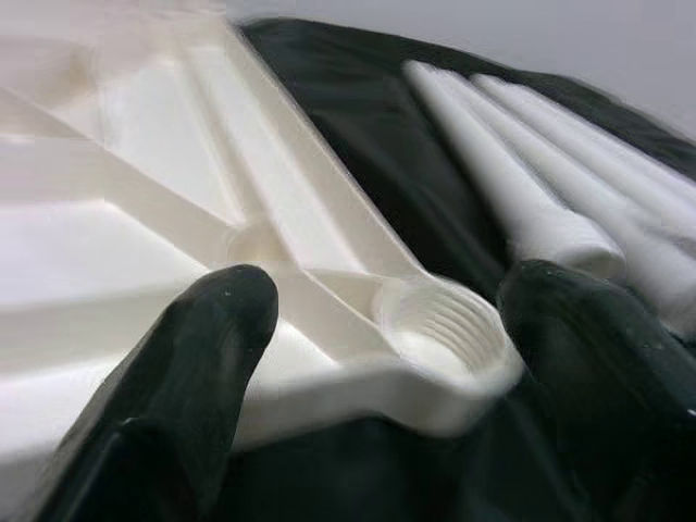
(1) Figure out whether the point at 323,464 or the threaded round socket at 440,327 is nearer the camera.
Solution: The point at 323,464
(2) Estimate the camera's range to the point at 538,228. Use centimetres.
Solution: Roughly 24.2 centimetres
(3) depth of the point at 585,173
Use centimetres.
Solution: Roughly 34.0 centimetres
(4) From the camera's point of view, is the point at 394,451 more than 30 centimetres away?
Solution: Nope
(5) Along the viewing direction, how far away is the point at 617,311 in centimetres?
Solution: Roughly 6.8 centimetres
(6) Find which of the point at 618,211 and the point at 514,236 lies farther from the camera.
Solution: The point at 618,211
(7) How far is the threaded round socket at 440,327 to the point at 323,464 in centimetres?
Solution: Roughly 6.8 centimetres
